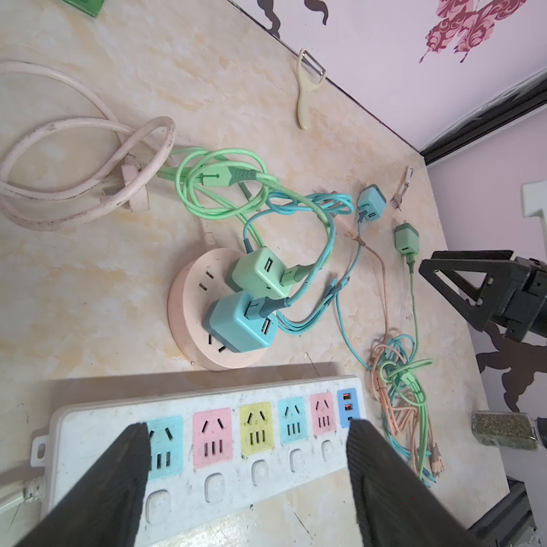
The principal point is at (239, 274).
Give the position of the power strip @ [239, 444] in the camera frame (x right, y down, z forward), in inches.
(-0.2, 5.2, 9.6)
Report the 3D vector pointing from the gripper's fingertips to the plug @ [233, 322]. Axes: x right, y down, z forward. Units: inches.
(-0.3, -0.5, 5.0)
Please determine the vector pointing from the gripper's fingertips to the socket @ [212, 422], with components in inches along the camera axes (x right, y down, z forward).
(-1.0, 2.4, 5.5)
